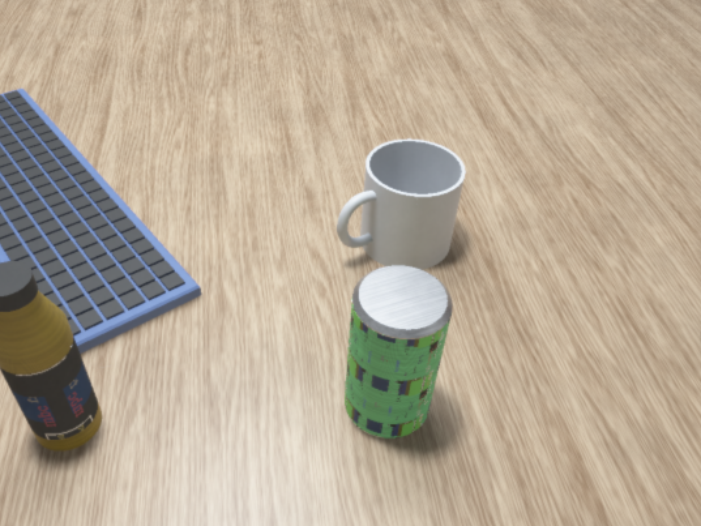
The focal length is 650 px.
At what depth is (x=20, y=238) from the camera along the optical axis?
1.989ft

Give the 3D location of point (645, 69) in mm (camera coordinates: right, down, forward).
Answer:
(429, -281, 961)

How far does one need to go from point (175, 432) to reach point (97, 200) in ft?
0.924

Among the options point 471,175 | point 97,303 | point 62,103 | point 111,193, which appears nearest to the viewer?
point 97,303

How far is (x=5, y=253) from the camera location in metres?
0.590

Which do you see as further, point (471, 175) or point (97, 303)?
point (471, 175)

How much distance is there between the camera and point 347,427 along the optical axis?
0.491 meters

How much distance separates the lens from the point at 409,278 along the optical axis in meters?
0.437

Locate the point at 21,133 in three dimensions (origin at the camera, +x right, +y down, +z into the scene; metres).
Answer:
(-0.369, -0.145, 0.729)

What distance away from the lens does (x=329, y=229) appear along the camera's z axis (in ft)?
2.168

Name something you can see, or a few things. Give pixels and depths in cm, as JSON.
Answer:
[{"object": "mug", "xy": [401, 214], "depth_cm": 57.8}, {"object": "can", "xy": [394, 349], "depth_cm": 41.1}, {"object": "bottle", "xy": [38, 358], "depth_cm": 39.7}, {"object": "keyboard", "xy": [54, 216], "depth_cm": 63.2}]

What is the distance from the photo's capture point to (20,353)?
1.282 feet

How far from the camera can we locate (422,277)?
439 mm

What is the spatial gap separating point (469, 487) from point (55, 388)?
0.951 feet

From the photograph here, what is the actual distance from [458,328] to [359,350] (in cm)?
16.5

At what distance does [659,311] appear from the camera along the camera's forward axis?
1.966 feet

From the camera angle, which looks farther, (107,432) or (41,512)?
(107,432)

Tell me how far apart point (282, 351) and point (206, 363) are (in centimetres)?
6.2
